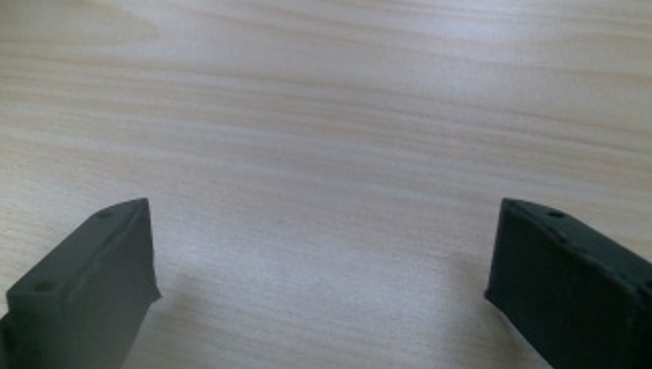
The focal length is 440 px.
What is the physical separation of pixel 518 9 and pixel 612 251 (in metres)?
0.12

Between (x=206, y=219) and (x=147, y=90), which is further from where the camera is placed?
(x=147, y=90)

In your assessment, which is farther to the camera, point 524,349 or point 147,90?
point 147,90

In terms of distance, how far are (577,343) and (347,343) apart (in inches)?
1.88

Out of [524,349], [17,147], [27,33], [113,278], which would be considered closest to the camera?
[113,278]

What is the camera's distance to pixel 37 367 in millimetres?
56

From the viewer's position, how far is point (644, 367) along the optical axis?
0.06 meters

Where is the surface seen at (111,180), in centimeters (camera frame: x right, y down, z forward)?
(-6.1, -0.1, 12.1)

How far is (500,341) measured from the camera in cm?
10.5

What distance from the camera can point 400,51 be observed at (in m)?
0.15

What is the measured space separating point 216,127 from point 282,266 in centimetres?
4.8

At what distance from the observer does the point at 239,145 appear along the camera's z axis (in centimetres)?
12.9

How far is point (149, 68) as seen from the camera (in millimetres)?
143

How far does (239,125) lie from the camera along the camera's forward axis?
0.435ft

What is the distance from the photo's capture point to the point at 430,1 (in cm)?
16.3

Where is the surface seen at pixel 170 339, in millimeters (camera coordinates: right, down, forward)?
(-37, 37, 101)

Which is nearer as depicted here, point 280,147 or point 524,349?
point 524,349

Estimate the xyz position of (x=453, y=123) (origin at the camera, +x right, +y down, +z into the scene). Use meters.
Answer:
(0.037, -0.018, 0.136)

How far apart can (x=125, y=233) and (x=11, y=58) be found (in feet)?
0.37

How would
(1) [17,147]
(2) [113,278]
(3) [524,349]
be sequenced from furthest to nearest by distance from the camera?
(1) [17,147] → (3) [524,349] → (2) [113,278]

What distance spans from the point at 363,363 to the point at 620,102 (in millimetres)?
111

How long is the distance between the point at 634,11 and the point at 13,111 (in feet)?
0.69

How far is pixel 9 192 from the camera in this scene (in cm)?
11.7
